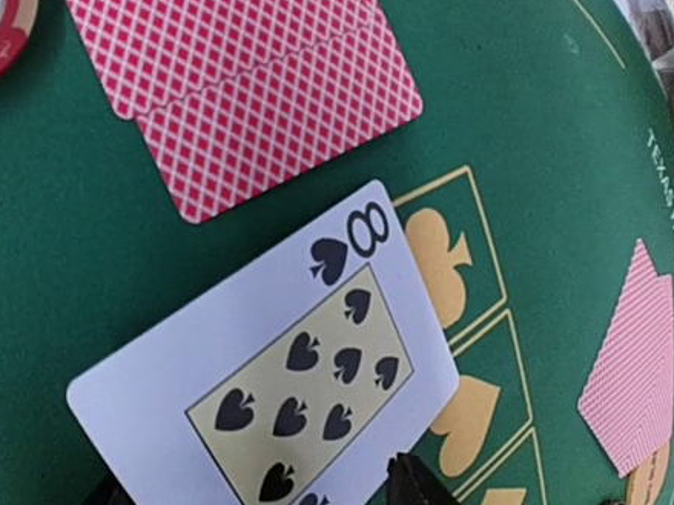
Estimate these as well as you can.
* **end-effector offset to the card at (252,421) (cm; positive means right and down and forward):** -0.3, -1.6, +0.3
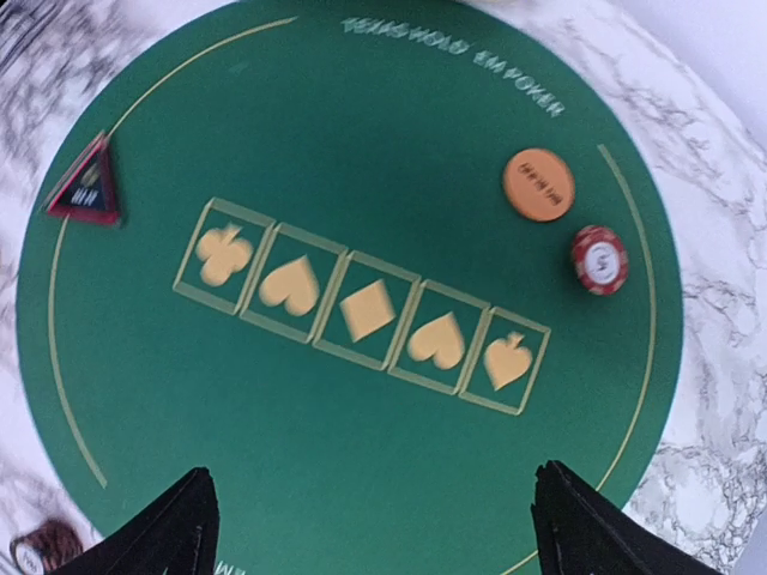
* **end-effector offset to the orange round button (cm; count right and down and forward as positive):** +10.7, -3.7, +18.9
